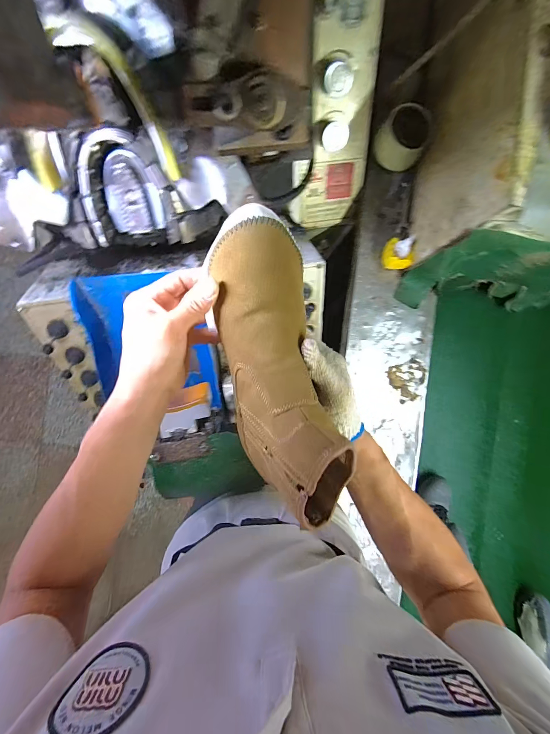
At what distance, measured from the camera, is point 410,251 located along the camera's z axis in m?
0.784

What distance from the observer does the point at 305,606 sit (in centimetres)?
26.6

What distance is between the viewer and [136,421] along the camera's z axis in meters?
0.299

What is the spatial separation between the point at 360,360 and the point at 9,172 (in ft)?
2.448

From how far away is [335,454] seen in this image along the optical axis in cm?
24.4

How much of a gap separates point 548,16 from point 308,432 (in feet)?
2.595

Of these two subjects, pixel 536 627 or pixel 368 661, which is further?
pixel 536 627

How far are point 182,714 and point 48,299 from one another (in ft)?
2.372

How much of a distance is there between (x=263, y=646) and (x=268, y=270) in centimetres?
29.6

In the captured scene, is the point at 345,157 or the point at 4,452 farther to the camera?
the point at 4,452

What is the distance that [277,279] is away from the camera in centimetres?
29.2

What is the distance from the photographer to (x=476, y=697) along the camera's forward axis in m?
0.200

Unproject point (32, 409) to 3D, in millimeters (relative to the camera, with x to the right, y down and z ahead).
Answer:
(-1075, 186, 1390)

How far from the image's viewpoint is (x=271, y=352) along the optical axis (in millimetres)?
299

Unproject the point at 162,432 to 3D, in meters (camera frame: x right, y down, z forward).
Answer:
(-0.168, 0.099, 0.469)

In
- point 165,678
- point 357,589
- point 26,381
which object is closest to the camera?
point 165,678

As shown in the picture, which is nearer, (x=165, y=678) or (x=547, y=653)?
(x=165, y=678)

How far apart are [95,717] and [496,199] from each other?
2.535 ft

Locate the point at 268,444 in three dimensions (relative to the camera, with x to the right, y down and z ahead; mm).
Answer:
(-6, 76, 308)

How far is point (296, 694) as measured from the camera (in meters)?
0.187

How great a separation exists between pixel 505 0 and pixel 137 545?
2.028 m

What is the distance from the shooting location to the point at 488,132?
56.2 centimetres

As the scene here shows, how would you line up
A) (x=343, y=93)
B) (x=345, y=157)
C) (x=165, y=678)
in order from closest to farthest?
(x=165, y=678), (x=343, y=93), (x=345, y=157)
